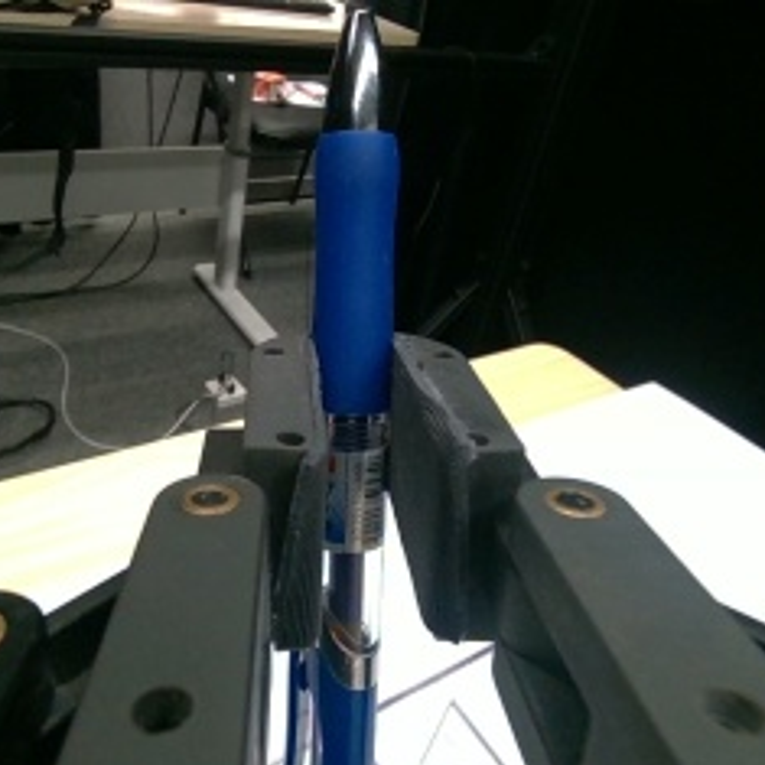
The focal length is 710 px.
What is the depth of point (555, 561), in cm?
6.4
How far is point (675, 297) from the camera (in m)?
0.993
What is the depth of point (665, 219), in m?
0.994
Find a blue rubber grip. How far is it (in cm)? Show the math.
Location: (356, 154)
Opposite edges: (353, 412), (358, 132)
Size in the image = √((358 - 353)² + (412 - 132)²) = 280 px
Physical size ≈ 3.9 cm
Distance from the camera = focal length · physical size / size in the image = 710 · 3.9 / 280 = 9.9 cm
